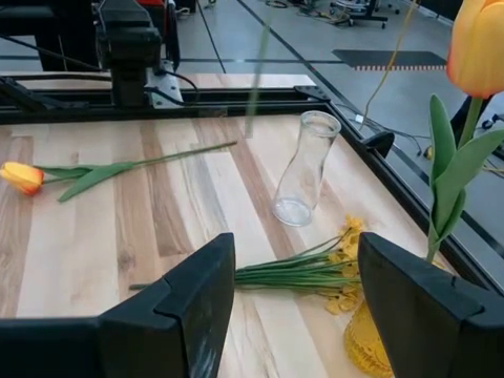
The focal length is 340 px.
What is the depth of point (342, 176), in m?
0.553
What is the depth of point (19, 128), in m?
0.510
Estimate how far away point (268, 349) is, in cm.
32.6
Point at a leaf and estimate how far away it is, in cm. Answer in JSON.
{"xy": [101, 173], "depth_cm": 45.6}
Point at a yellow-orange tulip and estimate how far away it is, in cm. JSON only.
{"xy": [22, 174], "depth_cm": 39.9}
